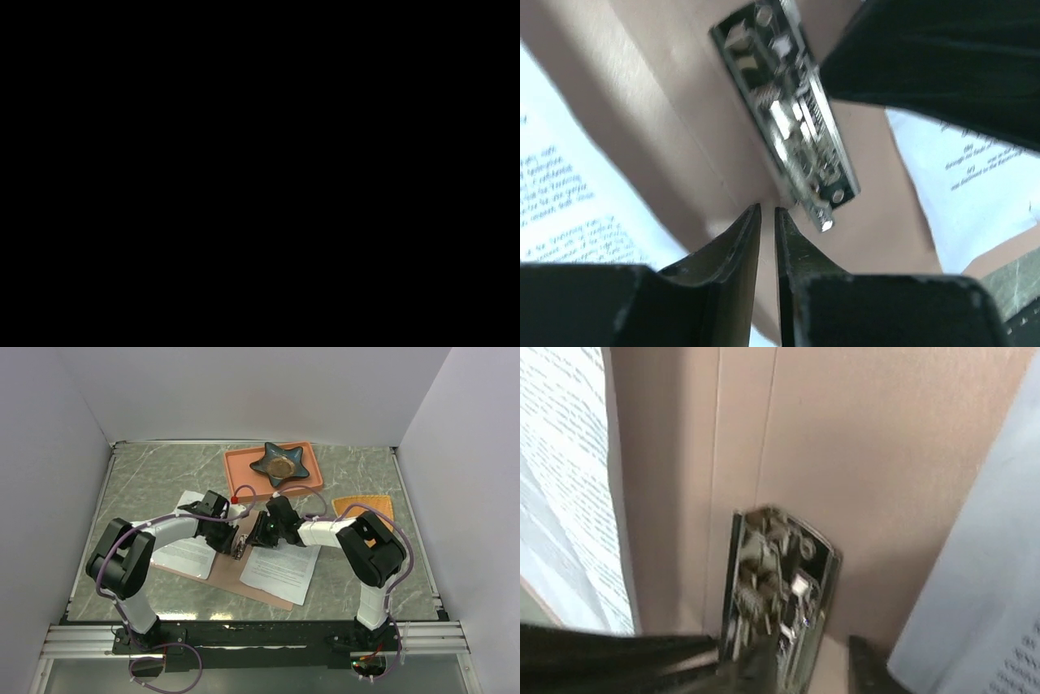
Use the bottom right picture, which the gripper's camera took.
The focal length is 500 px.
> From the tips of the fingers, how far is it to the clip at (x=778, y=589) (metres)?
0.023
